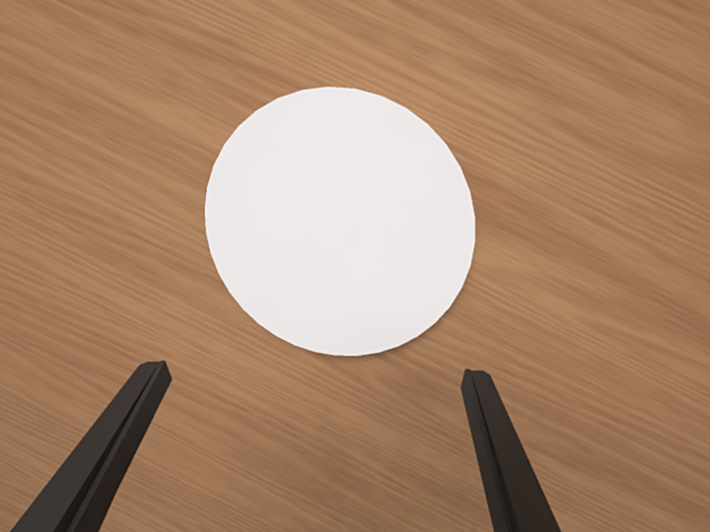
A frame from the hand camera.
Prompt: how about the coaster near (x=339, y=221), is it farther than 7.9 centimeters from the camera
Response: yes

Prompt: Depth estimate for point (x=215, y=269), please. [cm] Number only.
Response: 17

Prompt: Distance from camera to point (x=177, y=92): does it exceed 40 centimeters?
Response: no

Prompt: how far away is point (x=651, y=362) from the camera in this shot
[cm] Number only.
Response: 15

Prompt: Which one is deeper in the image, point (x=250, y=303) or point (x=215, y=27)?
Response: point (x=250, y=303)

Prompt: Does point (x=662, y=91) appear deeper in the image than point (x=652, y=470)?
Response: no

